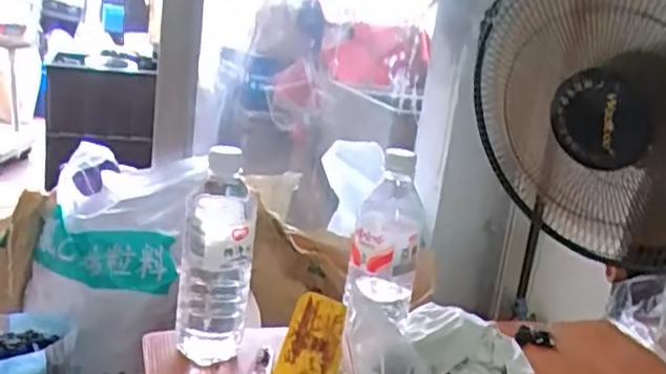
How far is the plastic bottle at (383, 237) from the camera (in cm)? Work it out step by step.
Endpoints: (413, 152), (346, 305)
Actual size ≈ 16.7 cm
Size in pixels = sqrt((413 - 346)^2 + (305 - 152)^2) = 167 px
Focal length ≈ 680 px
Distance from the camera = focal length * actual size / size in pixels = 680 * 16.7 / 167 = 68.0 cm
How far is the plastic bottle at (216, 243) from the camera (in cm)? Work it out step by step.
Endpoints: (227, 145), (207, 366)
Actual size ≈ 21.5 cm
Size in pixels = sqrt((227 - 207)^2 + (366 - 145)^2) = 222 px
Distance from the camera = focal length * actual size / size in pixels = 680 * 21.5 / 222 = 65.9 cm
